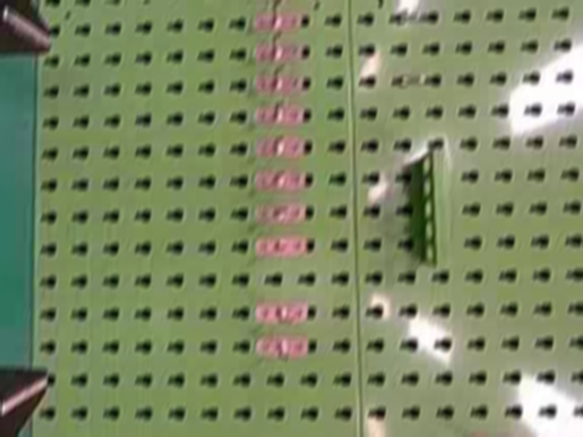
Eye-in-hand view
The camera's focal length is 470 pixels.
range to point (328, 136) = 0.72 m.
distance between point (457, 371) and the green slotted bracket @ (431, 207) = 0.25 m.
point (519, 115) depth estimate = 0.72 m.
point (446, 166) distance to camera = 0.65 m.
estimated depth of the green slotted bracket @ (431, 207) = 0.66 m.
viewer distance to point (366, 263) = 0.71 m.
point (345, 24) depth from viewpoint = 0.72 m.
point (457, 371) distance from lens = 0.70 m.
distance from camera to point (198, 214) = 0.71 m.
